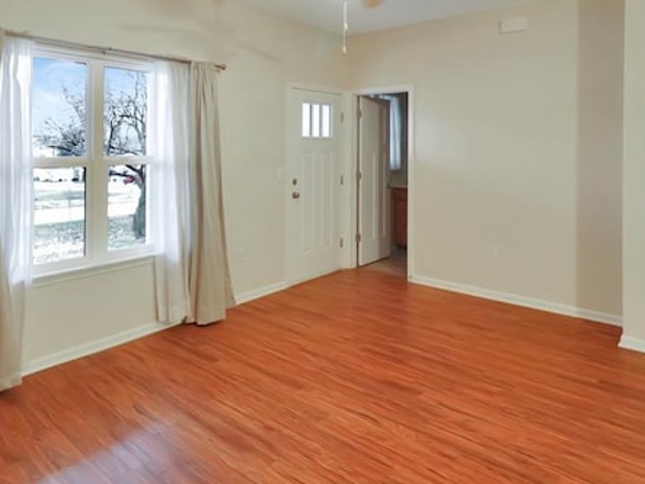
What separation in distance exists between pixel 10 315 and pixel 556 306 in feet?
13.7

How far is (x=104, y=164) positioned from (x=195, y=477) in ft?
7.20

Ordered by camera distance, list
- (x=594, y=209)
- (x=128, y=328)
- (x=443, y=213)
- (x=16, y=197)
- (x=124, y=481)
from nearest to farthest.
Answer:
(x=124, y=481)
(x=16, y=197)
(x=128, y=328)
(x=594, y=209)
(x=443, y=213)

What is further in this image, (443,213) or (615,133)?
(443,213)

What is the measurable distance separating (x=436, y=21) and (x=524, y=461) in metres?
4.04

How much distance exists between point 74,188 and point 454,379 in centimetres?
269

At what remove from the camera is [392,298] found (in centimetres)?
489

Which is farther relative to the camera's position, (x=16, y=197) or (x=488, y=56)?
(x=488, y=56)

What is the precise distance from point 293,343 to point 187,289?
3.05 ft

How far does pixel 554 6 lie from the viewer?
172 inches

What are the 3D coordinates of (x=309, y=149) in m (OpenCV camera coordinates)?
(-0.15, -0.96, 5.29)

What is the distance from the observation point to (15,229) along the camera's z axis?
9.10 ft

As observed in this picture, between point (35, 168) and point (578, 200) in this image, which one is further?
point (578, 200)

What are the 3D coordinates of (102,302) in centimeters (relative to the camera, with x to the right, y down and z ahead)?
(-153, 42, 343)

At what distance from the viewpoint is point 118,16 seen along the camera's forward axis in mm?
3325

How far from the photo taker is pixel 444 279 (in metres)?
5.28

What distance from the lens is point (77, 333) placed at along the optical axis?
3.28 meters

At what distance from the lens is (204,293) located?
12.8ft

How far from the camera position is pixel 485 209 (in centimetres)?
495

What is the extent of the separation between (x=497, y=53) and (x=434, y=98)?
0.68m

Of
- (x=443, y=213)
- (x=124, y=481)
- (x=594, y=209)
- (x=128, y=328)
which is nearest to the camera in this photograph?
(x=124, y=481)

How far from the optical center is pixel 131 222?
12.0 feet

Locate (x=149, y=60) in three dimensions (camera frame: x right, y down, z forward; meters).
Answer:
(-1.25, -1.31, 3.54)
